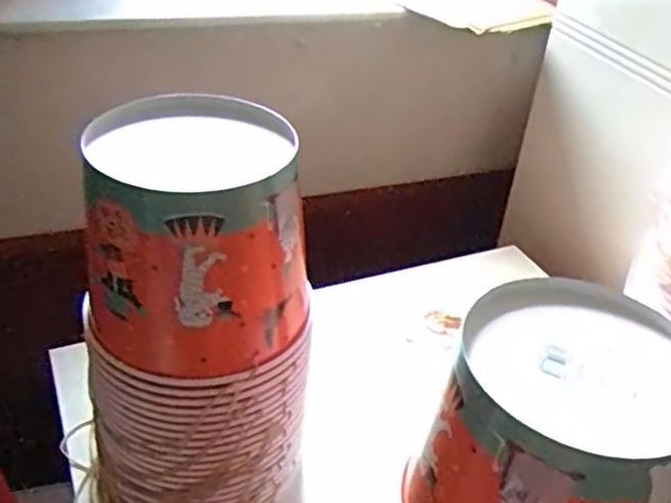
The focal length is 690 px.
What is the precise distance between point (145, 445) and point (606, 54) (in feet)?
2.639

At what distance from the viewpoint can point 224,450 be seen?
487 mm

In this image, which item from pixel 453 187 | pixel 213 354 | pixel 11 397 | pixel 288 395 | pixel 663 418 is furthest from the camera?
pixel 453 187

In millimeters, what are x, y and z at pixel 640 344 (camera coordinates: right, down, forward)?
(170, 52, 379)

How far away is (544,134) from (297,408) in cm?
67.0

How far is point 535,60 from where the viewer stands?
3.284 ft

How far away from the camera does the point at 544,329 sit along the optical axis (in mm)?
385

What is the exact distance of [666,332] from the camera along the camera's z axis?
38.7 cm

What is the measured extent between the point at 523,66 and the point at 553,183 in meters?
0.189

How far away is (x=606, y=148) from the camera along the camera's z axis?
1030 millimetres

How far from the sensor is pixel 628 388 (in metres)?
0.350

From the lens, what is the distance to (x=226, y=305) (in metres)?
0.422

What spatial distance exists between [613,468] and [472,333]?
0.101 meters

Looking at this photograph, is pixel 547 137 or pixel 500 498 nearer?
pixel 500 498

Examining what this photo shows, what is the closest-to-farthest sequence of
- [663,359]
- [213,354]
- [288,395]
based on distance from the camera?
[663,359] → [213,354] → [288,395]

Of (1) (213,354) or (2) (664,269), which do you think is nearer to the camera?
(1) (213,354)

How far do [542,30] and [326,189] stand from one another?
1.294 feet

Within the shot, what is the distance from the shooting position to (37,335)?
956mm

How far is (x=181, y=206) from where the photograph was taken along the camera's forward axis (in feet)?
1.249

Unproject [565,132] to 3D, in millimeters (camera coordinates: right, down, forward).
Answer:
(343, -178, 1018)

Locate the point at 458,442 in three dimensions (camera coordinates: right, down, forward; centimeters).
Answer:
(6.4, 9.9, 35.6)

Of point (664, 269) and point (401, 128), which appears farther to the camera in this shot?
point (401, 128)

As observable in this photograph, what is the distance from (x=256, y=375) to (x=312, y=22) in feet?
1.766
